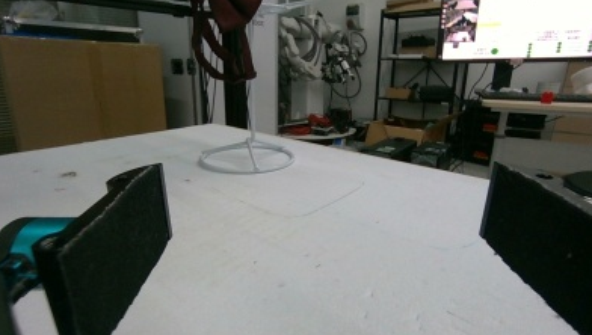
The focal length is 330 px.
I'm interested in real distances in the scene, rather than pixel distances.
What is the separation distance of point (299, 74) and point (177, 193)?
9.896 feet

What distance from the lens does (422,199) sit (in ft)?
1.121

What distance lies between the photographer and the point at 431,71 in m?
3.247

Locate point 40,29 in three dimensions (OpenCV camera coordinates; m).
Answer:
(-1.456, -0.786, 1.812)

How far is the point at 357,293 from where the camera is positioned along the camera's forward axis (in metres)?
0.202

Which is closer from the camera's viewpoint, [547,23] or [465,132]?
[547,23]

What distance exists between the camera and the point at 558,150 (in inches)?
61.56

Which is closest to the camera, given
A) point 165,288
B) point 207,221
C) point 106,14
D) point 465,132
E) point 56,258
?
point 56,258

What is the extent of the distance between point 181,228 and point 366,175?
0.233 meters

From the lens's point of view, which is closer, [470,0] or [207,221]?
[207,221]

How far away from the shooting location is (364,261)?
0.235 meters

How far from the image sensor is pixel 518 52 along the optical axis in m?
1.480

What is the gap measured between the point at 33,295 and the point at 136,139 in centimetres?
45.1

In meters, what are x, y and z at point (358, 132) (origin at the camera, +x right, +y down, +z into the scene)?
(0.670, -0.381, 3.535)

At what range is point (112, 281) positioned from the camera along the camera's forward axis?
6.5 cm

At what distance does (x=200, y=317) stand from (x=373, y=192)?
0.234m

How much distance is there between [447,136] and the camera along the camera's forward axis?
2852 millimetres
